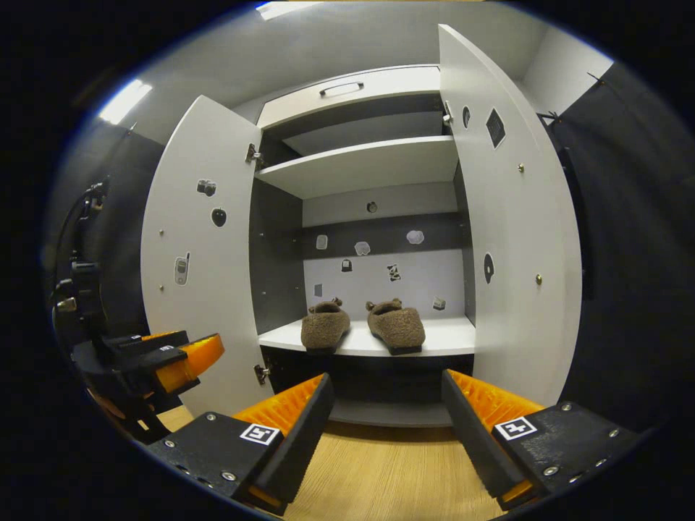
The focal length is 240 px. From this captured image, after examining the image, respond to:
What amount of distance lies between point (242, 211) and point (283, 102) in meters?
0.375

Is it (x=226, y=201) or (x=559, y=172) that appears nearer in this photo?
(x=559, y=172)

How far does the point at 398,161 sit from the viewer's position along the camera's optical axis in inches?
19.49

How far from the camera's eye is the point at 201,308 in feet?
1.162

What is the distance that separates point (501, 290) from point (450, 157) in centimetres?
41.2

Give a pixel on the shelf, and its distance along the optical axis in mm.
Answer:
(447, 336), 405 mm

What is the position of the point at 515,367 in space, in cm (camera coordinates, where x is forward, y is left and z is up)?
(14.8, -15.0, -11.2)

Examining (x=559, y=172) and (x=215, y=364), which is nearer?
(x=559, y=172)

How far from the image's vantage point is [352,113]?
47.2 centimetres

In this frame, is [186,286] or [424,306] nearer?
[186,286]

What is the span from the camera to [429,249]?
64.6cm

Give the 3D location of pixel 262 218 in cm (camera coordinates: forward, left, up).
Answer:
(55.9, 22.1, 12.0)

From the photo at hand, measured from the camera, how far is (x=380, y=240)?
693mm

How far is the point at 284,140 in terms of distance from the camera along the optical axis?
59.3 centimetres

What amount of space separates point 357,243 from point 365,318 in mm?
264

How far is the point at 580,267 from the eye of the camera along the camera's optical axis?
0.081 metres

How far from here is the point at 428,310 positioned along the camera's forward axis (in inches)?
25.22

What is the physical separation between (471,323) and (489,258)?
32.6cm
